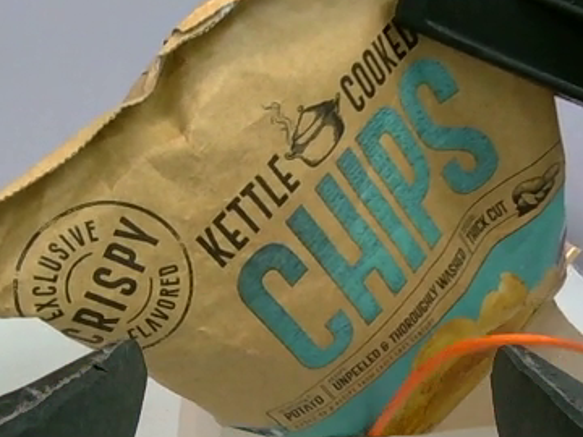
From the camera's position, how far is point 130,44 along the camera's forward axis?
1.916 ft

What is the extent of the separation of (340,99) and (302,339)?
0.078 meters

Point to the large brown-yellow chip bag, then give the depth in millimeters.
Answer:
[319, 216], 202 millimeters

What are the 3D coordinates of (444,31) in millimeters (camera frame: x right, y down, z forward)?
(49, -59, 205)

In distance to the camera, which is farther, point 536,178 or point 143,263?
point 536,178

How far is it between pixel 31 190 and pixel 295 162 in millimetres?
74

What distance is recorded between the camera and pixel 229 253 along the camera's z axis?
0.195 meters

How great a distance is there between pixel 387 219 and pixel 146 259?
0.260 feet

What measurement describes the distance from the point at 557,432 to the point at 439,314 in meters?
0.130

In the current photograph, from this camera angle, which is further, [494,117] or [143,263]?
[494,117]

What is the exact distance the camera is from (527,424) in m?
0.116

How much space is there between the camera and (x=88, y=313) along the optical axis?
18.3cm

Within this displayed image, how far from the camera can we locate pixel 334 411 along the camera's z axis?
23.3 centimetres

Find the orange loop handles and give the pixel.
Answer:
(483, 342)

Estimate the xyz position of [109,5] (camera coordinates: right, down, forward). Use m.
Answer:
(-0.148, -0.173, 0.552)

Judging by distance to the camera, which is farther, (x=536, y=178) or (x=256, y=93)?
(x=536, y=178)

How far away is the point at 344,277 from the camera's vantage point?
209 mm

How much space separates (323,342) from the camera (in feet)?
0.701

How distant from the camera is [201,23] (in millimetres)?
178
